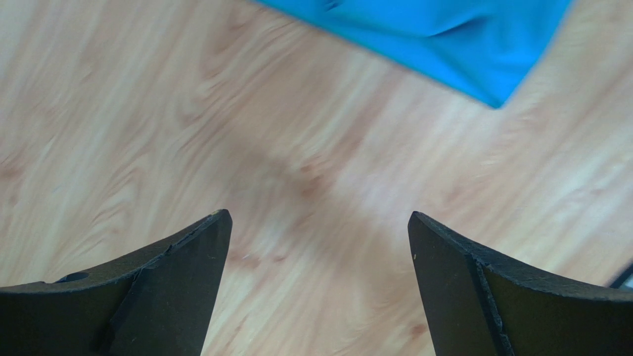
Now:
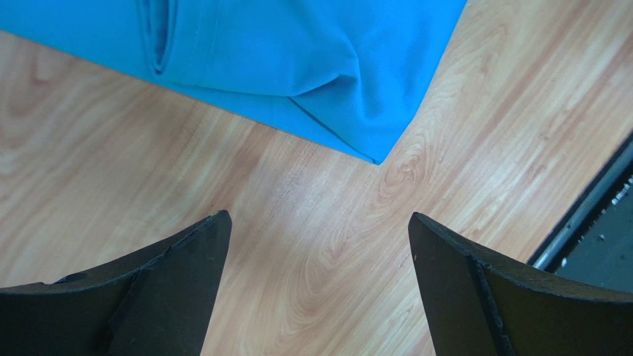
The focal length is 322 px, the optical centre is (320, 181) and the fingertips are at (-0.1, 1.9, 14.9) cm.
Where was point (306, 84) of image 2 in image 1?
[447, 23]
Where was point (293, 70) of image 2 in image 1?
[435, 11]
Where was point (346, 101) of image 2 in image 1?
[477, 40]
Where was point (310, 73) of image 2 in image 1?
[450, 12]
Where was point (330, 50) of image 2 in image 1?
out of view
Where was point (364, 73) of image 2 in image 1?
[497, 13]
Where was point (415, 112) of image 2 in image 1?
[539, 55]
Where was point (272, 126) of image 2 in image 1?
[409, 65]
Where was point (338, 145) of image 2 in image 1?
[465, 85]
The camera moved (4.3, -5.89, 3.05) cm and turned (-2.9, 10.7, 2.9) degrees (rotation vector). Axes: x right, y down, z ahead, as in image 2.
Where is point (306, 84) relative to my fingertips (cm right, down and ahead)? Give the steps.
Same point in image 1: (447, 23)
Lens distortion: small
Corrected for the turn = (447, 23) rotated by (2.9, -10.7, -2.9) degrees = (376, 6)
Parallax in y = 6 - 84 = -78 px
Pixels from centre = 6 - 181 = -175 px
Depth = (focal length × move down - pixels from centre × move ahead) / parallax = (322 × (-5.89) - (-175) × 3.05) / (-78) = (-1896.58 - (-533.75)) / (-78) = -1362.83 / (-78) = 17.5 cm
Right of the camera = (x - centre x) × depth / focal length = (306 - 320) × 17.5 / 322 = -0.8 cm
Down from the camera = (y - centre y) × depth / focal length = (84 - 181) × 17.5 / 322 = -5.3 cm
From the fingertips = (right, down, depth) - fingertips = (-0.8, -5.3, 17.5) - (-0.1, 1.9, 14.9) = (-0.7, -7.2, 2.6) cm
Would closing now pinch that exact spot? no
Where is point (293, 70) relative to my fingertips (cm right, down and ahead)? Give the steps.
Same point in image 1: (435, 11)
Lens distortion: small
Corrected for the turn = (435, 11) rotated by (2.9, -10.7, -2.9) degrees = (364, -6)
Parallax in y = -6 - 70 = -76 px
Pixels from centre = -6 - 181 = -187 px
Depth = (focal length × move down - pixels from centre × move ahead) / parallax = (322 × (-5.89) - (-187) × 3.05) / (-76) = (-1896.58 - (-570.35)) / (-76) = -1326.23 / (-76) = 17.5 cm
Right of the camera = (x - centre x) × depth / focal length = (293 - 320) × 17.5 / 322 = -1.5 cm
Down from the camera = (y - centre y) × depth / focal length = (70 - 181) × 17.5 / 322 = -6.0 cm
From the fingertips = (right, down, depth) - fingertips = (-1.5, -6.0, 17.5) - (-0.1, 1.9, 14.9) = (-1.4, -7.9, 2.6) cm
Would closing now pinch that exact spot? no
